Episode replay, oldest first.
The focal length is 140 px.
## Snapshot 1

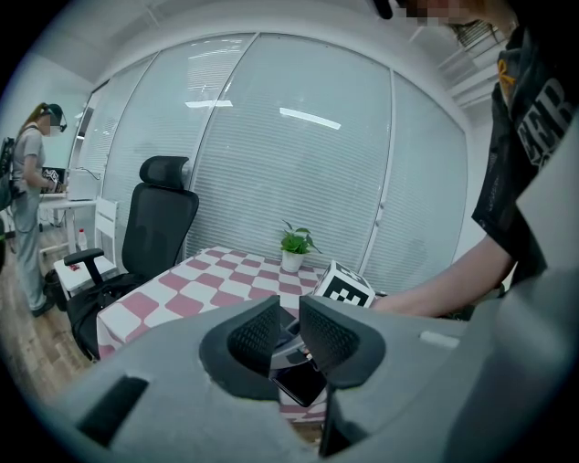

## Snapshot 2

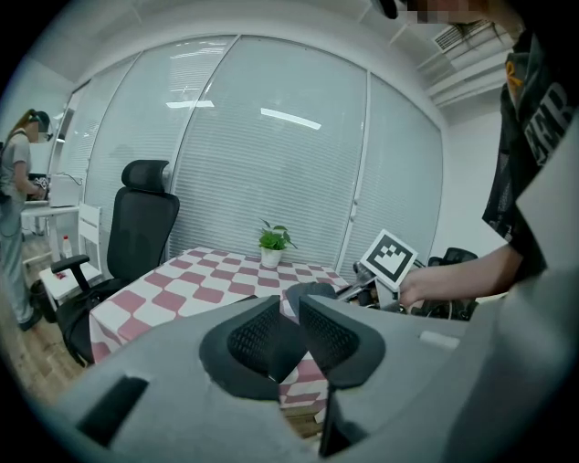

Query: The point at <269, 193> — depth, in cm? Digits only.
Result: 73.9
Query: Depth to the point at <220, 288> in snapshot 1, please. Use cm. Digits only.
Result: 37.8
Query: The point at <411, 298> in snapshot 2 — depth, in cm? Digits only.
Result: 16.1
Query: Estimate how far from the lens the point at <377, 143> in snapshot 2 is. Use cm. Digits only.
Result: 77.2
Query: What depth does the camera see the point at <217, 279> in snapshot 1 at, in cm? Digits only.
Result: 41.6
